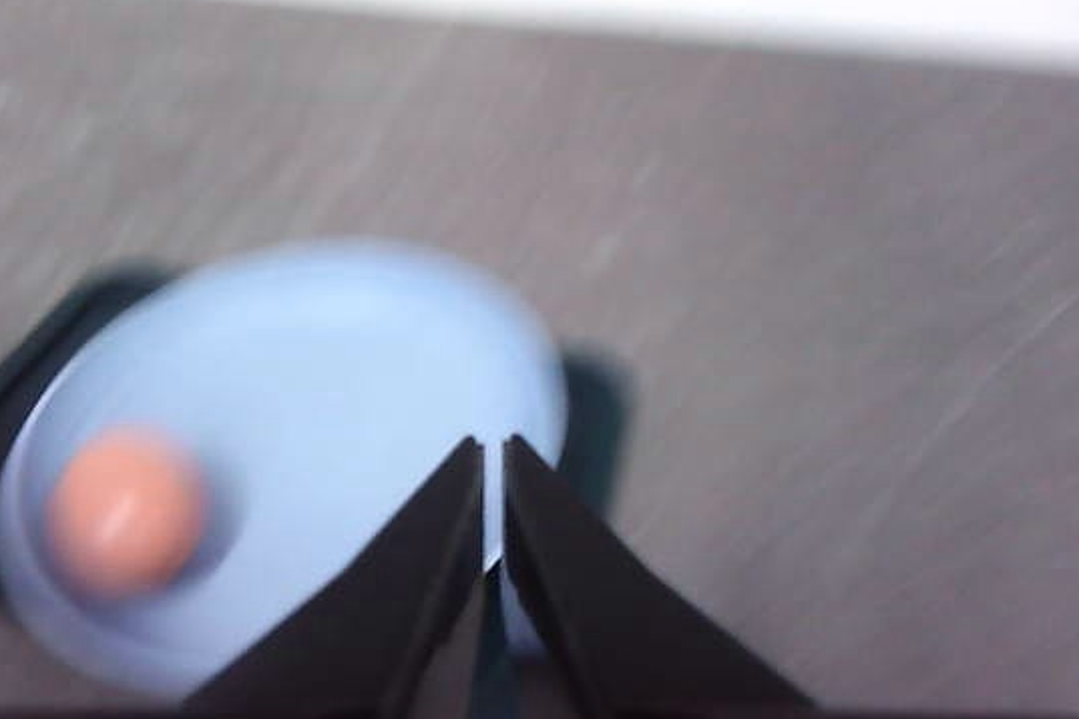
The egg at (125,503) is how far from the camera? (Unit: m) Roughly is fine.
0.30 metres, roughly.
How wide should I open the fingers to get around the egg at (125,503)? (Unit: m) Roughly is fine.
I'd say 0.05 metres.
